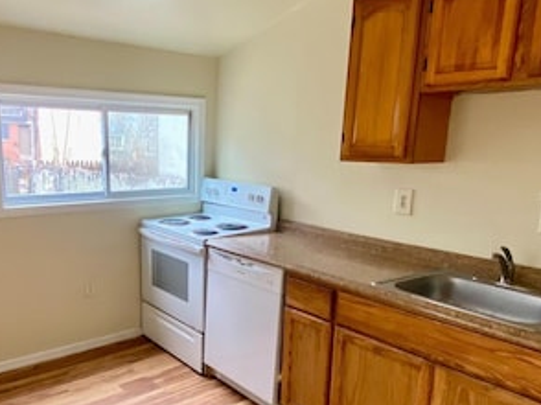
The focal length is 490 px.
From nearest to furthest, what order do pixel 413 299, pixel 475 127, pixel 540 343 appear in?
pixel 540 343
pixel 413 299
pixel 475 127

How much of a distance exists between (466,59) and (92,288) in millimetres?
2495

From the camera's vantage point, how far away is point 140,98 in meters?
3.26

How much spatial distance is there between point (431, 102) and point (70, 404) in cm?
239

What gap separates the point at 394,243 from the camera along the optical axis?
2.68 m

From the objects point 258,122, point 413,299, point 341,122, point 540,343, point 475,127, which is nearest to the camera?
point 540,343

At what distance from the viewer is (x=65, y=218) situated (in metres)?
2.98

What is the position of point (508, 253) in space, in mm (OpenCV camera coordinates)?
(983, 232, 2246)

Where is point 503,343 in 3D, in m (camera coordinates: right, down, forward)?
(0.76, 0.48, 1.74)

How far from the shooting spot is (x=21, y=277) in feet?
9.23

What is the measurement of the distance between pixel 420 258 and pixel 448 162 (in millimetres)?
478

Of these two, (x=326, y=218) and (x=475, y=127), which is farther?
(x=326, y=218)

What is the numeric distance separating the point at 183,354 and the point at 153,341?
0.40m

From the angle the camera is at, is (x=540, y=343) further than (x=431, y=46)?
No

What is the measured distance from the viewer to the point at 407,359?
78.1 inches

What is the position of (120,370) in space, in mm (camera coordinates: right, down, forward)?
(-964, 1082, 2913)

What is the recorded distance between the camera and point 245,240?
2891mm

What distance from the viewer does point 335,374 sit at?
2.24 meters

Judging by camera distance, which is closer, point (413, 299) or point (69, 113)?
point (413, 299)

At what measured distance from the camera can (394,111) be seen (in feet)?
7.74

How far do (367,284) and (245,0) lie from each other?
1.74 m

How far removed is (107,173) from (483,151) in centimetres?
220

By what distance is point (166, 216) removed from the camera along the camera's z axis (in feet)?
11.5
